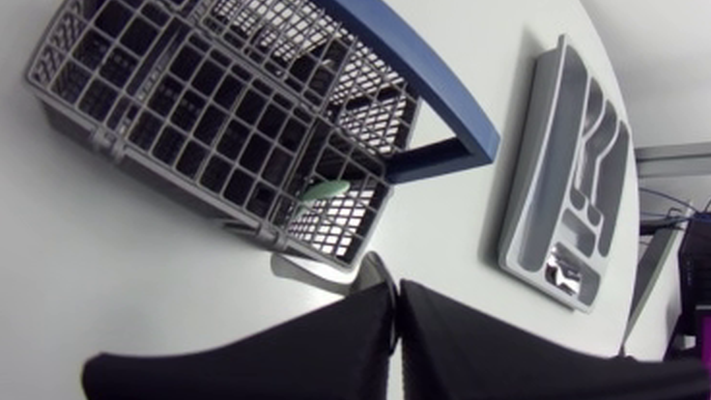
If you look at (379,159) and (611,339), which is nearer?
(379,159)

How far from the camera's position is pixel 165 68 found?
0.200 metres

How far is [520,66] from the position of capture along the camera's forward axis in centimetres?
58.0

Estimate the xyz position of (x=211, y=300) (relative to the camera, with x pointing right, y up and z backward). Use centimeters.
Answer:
(-11.5, -8.0, -32.9)

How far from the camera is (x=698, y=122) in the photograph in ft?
3.147

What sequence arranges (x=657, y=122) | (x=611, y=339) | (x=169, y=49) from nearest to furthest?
(x=169, y=49), (x=611, y=339), (x=657, y=122)

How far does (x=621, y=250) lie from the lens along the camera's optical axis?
2.568ft

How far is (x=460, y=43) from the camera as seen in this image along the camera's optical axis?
0.506 m

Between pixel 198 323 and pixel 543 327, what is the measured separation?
500 millimetres

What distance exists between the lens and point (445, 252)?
0.478 metres

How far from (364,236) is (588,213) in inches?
20.45

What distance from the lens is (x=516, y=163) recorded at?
56.1 centimetres

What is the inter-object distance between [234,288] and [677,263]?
1.340m

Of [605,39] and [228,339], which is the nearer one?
[228,339]

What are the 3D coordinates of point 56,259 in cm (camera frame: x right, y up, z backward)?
(-21.6, -4.5, -26.1)

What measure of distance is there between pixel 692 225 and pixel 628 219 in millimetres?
590

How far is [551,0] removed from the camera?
2.155ft

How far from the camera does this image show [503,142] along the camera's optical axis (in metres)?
0.547

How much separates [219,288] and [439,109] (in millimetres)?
237

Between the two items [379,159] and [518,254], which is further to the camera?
[518,254]

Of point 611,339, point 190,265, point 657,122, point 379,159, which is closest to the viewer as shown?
point 379,159

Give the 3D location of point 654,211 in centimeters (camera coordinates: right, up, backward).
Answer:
(104.6, -5.1, -128.6)

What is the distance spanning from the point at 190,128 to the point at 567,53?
0.575 metres
